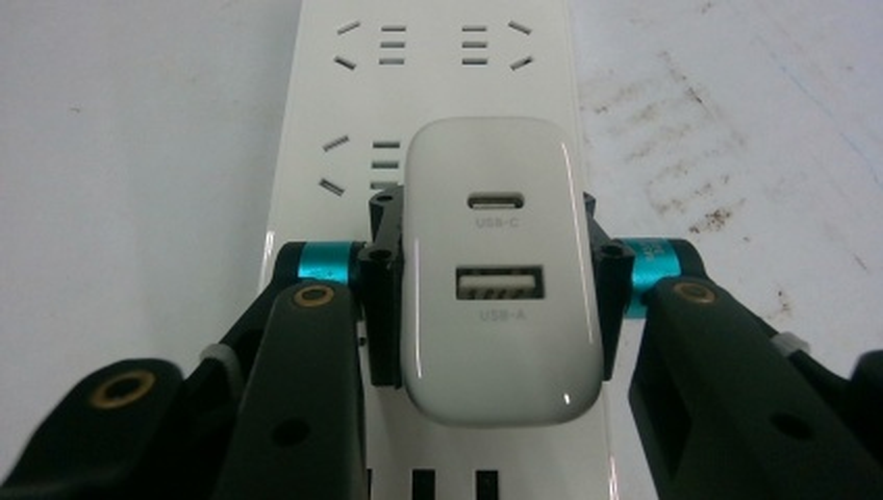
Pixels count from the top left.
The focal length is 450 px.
Any idea how wide the white charger is, in millimetres? Tell me briefly. The white charger is roughly 33 mm across.
What would the white charger measure tip to tip, in millimetres? Tell me briefly. The object referred to as the white charger is roughly 59 mm long.
What's the depth to the white charger, in millimetres? Tell me briefly. The depth of the white charger is 77 mm.
